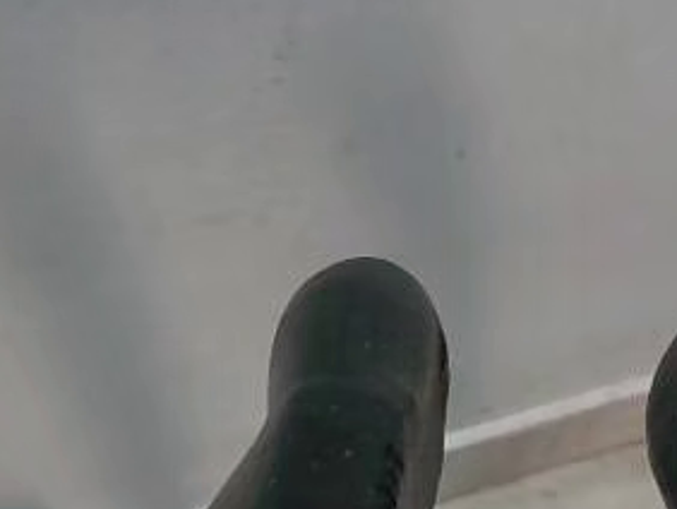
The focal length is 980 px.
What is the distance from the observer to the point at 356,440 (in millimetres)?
69

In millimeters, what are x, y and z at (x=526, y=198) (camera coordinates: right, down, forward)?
(165, -49, 841)

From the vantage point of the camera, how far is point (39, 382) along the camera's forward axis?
0.86m

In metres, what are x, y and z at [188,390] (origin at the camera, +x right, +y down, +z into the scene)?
(-0.130, 0.121, 0.885)

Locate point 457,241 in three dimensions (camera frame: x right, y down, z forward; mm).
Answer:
(105, -11, 851)

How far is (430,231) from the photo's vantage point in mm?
843

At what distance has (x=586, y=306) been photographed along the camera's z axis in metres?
0.92

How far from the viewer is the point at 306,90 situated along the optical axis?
0.75 meters

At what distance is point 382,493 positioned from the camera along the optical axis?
0.07m

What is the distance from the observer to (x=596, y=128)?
816 mm

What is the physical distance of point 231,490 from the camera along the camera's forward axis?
6.9cm

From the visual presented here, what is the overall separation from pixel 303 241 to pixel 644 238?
32.0 cm

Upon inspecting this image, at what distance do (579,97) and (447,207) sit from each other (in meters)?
0.14

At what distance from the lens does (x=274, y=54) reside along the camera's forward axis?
28.80 inches
